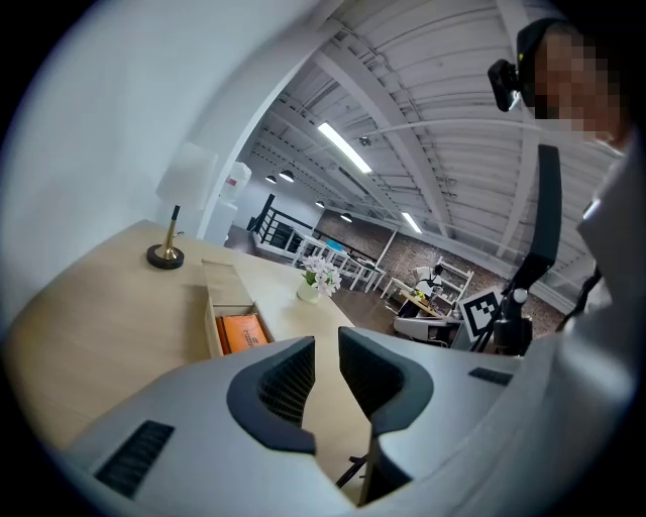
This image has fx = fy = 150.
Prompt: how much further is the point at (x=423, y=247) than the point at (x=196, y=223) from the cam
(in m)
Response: Approximately 3.11 metres

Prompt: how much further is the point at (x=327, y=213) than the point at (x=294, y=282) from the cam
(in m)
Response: Approximately 4.22 metres

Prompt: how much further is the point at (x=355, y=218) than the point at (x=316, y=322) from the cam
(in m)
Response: Approximately 4.24 metres

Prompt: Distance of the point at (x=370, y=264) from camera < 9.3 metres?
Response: Yes

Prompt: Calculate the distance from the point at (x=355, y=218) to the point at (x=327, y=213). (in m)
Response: Approximately 0.96 metres

